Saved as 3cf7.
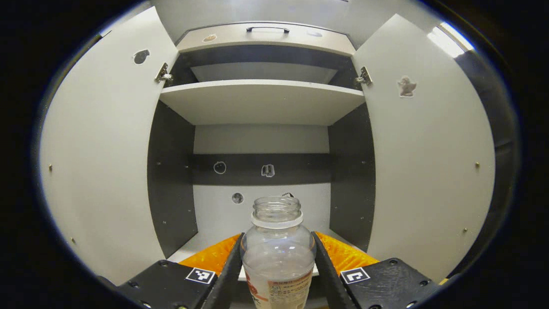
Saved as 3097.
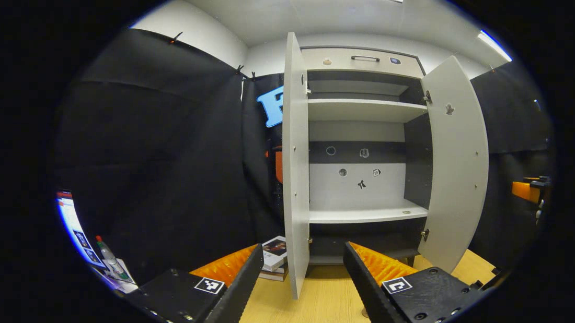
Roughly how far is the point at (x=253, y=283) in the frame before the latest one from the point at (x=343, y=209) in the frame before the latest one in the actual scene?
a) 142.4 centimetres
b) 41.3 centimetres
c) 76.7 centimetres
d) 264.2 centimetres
b
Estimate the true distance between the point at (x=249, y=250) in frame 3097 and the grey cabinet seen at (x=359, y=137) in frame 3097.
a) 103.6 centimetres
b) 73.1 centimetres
b
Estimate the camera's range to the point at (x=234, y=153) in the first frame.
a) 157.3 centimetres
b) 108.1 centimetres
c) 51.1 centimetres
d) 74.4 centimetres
c
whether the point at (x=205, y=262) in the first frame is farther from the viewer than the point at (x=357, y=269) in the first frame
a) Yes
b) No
a
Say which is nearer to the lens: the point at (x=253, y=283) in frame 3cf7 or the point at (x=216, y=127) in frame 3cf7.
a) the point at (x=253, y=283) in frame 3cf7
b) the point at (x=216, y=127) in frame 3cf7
a
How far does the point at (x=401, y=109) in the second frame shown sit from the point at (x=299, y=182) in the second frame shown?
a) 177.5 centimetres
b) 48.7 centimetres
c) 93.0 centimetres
b
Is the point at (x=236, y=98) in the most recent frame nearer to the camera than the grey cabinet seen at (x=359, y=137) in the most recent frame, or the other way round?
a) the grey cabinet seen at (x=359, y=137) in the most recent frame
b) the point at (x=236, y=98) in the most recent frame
a
